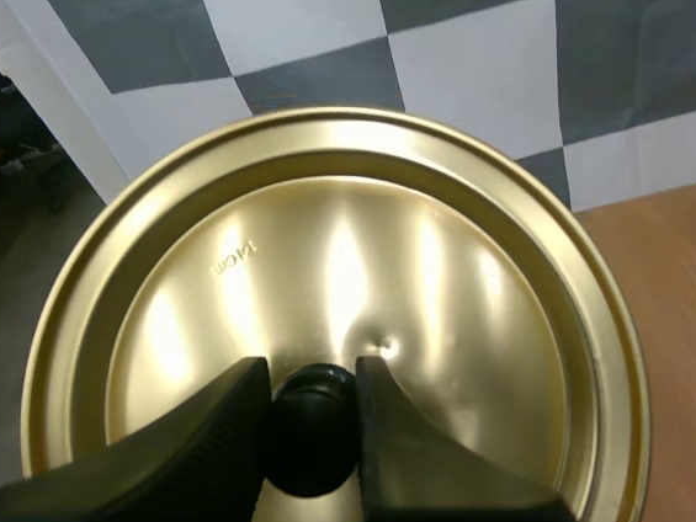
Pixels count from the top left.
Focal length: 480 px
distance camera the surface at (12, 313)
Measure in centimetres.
That's 196.8 centimetres.
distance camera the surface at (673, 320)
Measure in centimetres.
That's 41.0 centimetres.
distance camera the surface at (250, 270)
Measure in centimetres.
That's 15.5 centimetres.
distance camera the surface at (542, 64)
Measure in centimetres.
That's 46.2 centimetres.
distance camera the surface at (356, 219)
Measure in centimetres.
That's 15.4 centimetres.
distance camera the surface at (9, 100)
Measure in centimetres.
That's 237.8 centimetres.
